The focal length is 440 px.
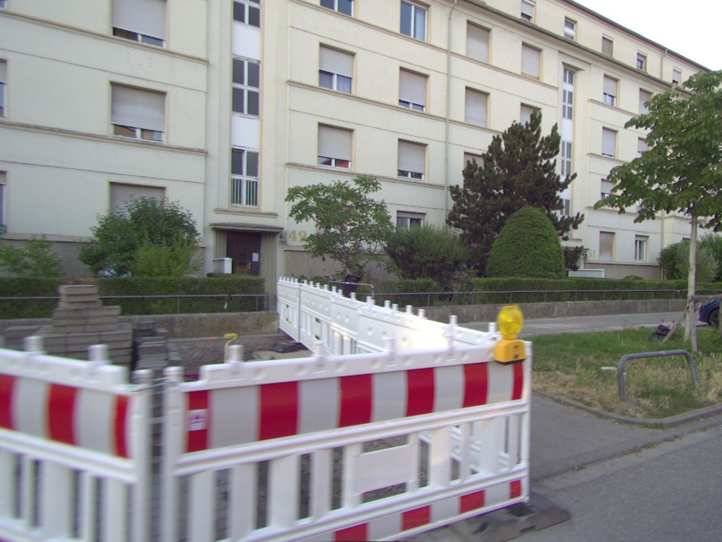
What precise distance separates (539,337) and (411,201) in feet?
37.8

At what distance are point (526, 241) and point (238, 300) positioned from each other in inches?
416

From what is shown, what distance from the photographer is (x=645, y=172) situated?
8242mm

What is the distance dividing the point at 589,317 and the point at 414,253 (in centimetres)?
574

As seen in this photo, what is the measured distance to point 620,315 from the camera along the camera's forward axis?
14466mm

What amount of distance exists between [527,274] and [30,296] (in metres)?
14.0

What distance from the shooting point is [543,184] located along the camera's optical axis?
54.0 ft

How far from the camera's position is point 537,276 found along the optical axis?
617 inches

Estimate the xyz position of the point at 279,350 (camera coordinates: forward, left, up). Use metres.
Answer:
(7.42, 1.35, -1.28)

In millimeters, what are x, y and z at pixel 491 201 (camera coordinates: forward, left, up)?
(18972, -5610, 2887)

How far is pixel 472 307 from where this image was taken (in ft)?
40.2

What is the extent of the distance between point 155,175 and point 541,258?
1341 cm

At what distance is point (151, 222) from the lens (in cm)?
1197

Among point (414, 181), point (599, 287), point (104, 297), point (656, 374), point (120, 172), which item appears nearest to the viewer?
point (656, 374)

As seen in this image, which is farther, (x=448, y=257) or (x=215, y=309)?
(x=448, y=257)

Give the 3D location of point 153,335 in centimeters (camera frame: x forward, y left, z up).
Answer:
(543, 250, -75)

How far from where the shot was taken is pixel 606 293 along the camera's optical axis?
15.6 metres

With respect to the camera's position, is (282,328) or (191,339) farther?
(282,328)

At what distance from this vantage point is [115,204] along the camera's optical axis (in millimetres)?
14430

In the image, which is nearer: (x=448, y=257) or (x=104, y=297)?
(x=104, y=297)

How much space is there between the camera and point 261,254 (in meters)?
16.9

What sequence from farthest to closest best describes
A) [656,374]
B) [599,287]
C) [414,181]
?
[414,181], [599,287], [656,374]

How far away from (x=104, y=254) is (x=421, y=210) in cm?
1276
